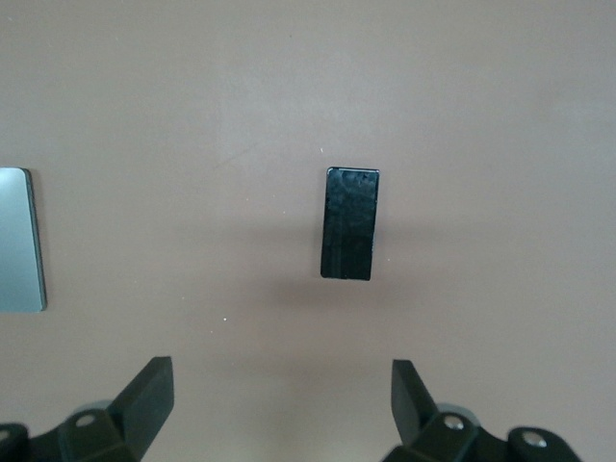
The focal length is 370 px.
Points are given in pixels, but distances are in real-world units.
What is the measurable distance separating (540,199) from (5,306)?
79.1cm

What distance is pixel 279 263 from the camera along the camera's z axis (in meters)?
0.539

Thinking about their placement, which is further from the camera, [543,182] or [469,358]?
[469,358]

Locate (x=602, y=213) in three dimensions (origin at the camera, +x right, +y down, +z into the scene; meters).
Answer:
(0.410, -0.027, 0.518)

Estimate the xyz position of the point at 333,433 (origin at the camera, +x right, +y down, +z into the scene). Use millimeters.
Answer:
(37, 319, 587)

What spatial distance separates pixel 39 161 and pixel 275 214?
0.338m

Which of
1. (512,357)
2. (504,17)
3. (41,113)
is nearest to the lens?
(504,17)

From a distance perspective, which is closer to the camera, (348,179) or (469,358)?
(348,179)

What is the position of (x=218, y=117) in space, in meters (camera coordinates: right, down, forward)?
(-0.125, -0.155, 0.504)

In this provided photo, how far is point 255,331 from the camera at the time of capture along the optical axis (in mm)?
558

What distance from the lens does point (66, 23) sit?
0.485 meters

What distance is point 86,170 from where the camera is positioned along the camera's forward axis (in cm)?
51.8

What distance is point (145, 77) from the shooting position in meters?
0.495

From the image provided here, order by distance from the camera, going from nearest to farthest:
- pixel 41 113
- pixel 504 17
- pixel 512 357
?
pixel 504 17, pixel 41 113, pixel 512 357

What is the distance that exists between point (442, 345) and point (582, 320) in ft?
0.687

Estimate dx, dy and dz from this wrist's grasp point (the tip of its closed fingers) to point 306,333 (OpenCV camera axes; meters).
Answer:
(0.005, 0.091, 0.394)

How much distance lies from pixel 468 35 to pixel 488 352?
0.449m

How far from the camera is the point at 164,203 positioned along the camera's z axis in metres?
0.526

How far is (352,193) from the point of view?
512 millimetres

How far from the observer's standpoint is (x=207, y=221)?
53.0 centimetres

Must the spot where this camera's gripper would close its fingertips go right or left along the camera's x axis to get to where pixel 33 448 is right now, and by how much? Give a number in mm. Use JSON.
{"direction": "left", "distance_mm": 65}

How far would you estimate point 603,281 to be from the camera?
0.536m

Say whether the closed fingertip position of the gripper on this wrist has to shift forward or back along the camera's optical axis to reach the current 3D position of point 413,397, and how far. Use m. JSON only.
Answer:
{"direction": "back", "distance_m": 0.046}

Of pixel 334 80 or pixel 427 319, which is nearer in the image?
pixel 334 80

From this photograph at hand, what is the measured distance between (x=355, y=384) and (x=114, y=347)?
37.5 centimetres

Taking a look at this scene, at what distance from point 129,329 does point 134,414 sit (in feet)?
1.650

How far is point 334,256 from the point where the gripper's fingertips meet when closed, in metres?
0.369
